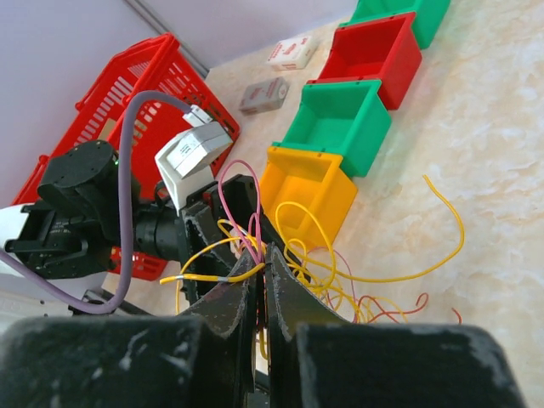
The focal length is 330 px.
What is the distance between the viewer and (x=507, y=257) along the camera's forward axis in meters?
0.332

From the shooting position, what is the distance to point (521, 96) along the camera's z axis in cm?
40.0

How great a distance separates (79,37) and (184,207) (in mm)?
789

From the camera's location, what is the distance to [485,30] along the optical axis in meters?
0.477

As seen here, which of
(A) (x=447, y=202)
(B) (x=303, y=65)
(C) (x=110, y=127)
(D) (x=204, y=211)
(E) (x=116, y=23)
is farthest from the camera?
(E) (x=116, y=23)

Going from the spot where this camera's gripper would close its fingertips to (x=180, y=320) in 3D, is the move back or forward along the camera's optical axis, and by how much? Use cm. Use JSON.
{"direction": "back", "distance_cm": 11.5}

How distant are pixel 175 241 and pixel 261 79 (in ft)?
2.012

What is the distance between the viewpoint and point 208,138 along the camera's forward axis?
26.3 centimetres

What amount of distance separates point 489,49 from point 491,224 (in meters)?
0.268

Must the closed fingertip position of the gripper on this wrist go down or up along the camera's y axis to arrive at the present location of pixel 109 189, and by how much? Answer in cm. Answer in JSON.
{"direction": "up", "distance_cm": 3.4}

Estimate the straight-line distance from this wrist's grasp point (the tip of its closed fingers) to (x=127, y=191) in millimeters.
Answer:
159

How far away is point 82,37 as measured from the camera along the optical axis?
0.816m

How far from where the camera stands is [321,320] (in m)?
0.073

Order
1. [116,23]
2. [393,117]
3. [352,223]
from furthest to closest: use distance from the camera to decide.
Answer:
[116,23], [393,117], [352,223]

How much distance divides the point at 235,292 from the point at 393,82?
47.1 centimetres

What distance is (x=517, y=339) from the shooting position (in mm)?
299

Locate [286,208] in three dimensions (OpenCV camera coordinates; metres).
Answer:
(0.023, 0.003, 0.549)

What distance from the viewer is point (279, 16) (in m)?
0.788

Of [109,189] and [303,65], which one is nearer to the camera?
[109,189]

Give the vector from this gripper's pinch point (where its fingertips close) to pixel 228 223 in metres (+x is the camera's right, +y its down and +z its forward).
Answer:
(-0.036, -0.006, 0.151)

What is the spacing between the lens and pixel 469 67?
1.522 feet

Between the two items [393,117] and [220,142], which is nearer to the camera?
[220,142]

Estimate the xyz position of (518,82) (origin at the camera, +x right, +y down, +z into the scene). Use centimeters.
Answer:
(30.8, -15.6, 41.1)

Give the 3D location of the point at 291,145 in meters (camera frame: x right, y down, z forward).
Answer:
(0.030, -0.090, 0.493)

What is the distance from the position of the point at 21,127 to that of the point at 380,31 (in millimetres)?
765

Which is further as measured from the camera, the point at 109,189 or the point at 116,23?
the point at 116,23

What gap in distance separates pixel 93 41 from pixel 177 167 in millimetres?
784
